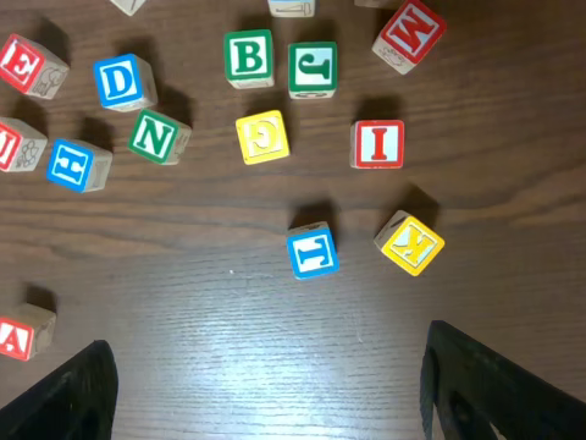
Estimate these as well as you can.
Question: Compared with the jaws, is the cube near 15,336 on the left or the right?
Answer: Left, that's it.

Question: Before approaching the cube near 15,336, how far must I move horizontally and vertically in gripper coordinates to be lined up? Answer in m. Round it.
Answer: Move the gripper 0.19 m left and 0.14 m down.

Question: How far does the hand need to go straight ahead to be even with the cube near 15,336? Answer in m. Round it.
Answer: Around 0.16 m forward.

